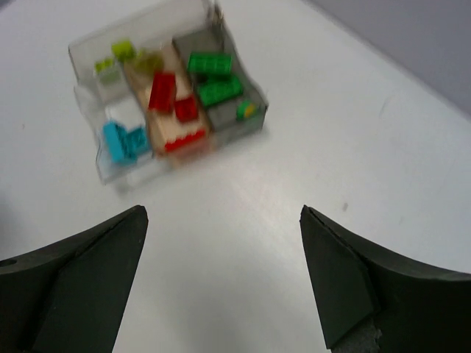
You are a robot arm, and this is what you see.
Input: How far is the green brick at [202, 62] from my fingertips, in centimeters?
Output: Around 33.6 centimetres.
Input: i need the depth for the red lego at [164, 86]
Report lengths in centimeters.
Output: Around 44.2 centimetres.
Input: Is the red lego at [164, 86] positioned to the left or right of the gripper in this frame?
Output: Left.
